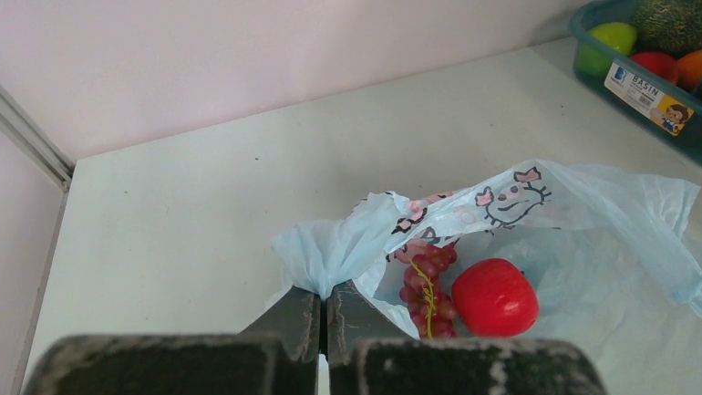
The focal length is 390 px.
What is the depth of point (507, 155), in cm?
55.4
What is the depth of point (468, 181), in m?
0.534
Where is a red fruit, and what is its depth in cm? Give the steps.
Pixel: (493, 292)
Opposite edges: (461, 316), (529, 282)
Span in the image = sqrt((529 - 461)^2 + (316 - 282)^2) = 76 px
Actual span: about 6.8 cm
Depth = focal length * actual span / span in the image = 390 * 6.8 / 76 = 34.9 cm
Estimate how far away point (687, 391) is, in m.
0.358
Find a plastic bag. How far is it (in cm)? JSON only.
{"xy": [584, 223], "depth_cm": 29.3}
